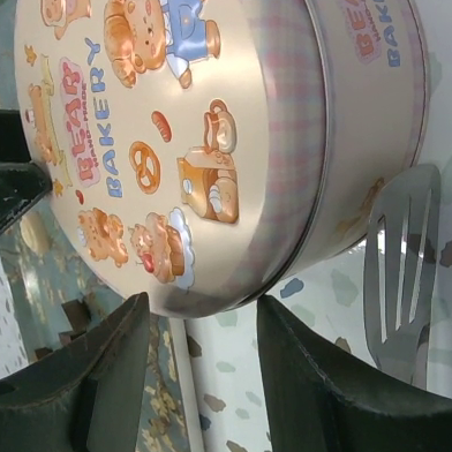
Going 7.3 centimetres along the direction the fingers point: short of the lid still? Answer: no
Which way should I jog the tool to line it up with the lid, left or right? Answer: left
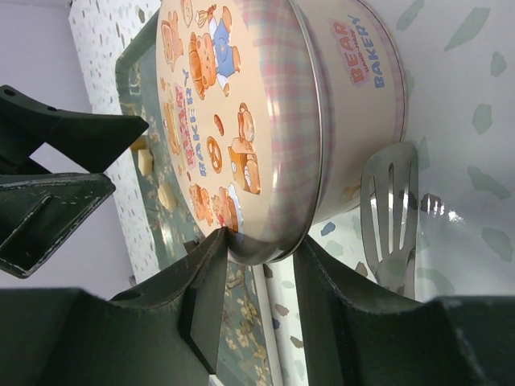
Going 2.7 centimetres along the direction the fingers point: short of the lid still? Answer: no
